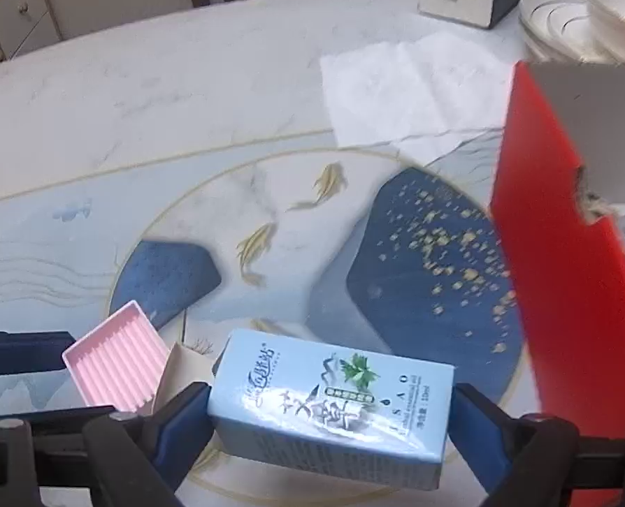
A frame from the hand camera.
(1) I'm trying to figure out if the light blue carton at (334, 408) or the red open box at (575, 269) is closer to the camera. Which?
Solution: the light blue carton
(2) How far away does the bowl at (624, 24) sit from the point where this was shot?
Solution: 32.5 centimeters
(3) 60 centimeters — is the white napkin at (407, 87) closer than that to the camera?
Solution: yes
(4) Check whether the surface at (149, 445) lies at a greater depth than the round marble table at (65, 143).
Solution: no
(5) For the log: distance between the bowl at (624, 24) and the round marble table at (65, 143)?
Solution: 48.2 centimeters
